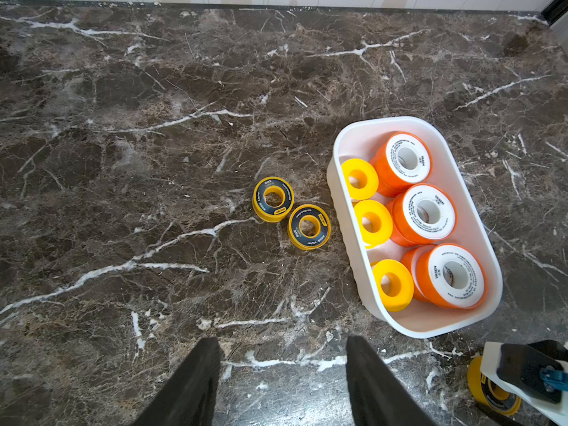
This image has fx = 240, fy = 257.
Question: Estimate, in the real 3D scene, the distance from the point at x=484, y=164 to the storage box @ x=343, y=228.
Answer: 30 cm.

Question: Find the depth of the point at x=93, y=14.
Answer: 37 cm.

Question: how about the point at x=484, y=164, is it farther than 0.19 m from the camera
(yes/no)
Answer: Yes.

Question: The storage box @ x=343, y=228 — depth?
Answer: 31 cm.

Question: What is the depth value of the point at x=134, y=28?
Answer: 38 cm.

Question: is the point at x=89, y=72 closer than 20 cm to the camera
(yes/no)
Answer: No.

